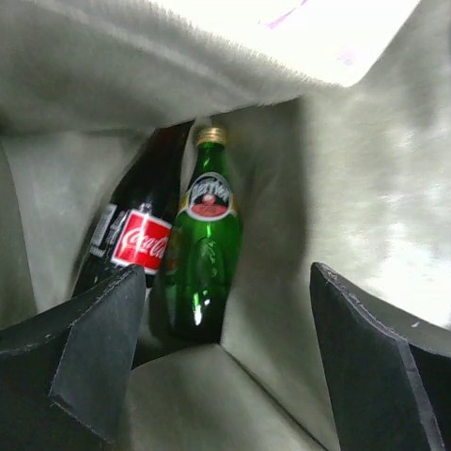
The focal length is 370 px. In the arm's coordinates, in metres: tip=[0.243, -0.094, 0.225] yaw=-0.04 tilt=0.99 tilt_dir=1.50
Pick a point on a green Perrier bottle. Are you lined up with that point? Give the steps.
Green Perrier bottle: pixel (199, 253)
Going straight down, the gripper lands at: (218, 271)
Error right in the picture ~ -0.016 m
Error up in the picture ~ 0.015 m
Picture right, in the arm's axes = (cos(yaw), sin(yaw)) = (cos(-0.04), sin(-0.04)) = (0.999, -0.040)
Picture up, in the arm's axes = (-sin(yaw), cos(yaw)) = (0.040, 0.999)
Move = error right * picture right + error up * picture up = -0.016 * (0.999, -0.040) + 0.015 * (0.040, 0.999) = (-0.015, 0.016) m
Goal = tip + move = (0.243, -0.094) + (-0.015, 0.016) = (0.228, -0.078) m
Distance to move = sqrt((-0.015)**2 + 0.016**2) = 0.022 m
Lined up (within 0.02 m)? 0.022 >= 0.02, so no
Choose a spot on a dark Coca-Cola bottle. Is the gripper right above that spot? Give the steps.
Dark Coca-Cola bottle: pixel (140, 239)
Going straight down, the gripper lands at: (218, 271)
Error right in the picture ~ -0.064 m
Error up in the picture ~ 0.027 m
Picture right, in the arm's axes = (cos(yaw), sin(yaw)) = (cos(-0.04), sin(-0.04)) = (0.999, -0.040)
Picture up, in the arm's axes = (-sin(yaw), cos(yaw)) = (0.040, 0.999)
Move = error right * picture right + error up * picture up = -0.064 * (0.999, -0.040) + 0.027 * (0.040, 0.999) = (-0.063, 0.030) m
Goal = tip + move = (0.243, -0.094) + (-0.063, 0.030) = (0.180, -0.064) m
Distance to move = sqrt((-0.063)**2 + 0.030**2) = 0.070 m
Lined up (within 0.02 m)? 0.070 >= 0.02, so no
